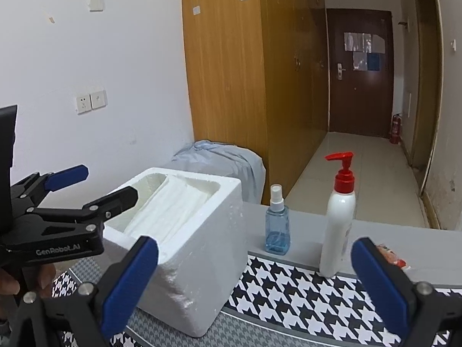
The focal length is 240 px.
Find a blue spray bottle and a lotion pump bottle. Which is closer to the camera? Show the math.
Blue spray bottle: pixel (278, 221), depth ≈ 37.5 cm
Lotion pump bottle: pixel (338, 221), depth ≈ 29.5 cm
Depths: 29.5 < 37.5
Answer: lotion pump bottle
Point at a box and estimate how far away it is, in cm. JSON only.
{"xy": [185, 255], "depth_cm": 20.9}
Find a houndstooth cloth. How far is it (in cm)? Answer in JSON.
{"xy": [292, 297], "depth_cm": 31.1}
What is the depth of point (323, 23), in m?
2.798
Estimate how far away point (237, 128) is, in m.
1.516
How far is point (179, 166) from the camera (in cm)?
140.2
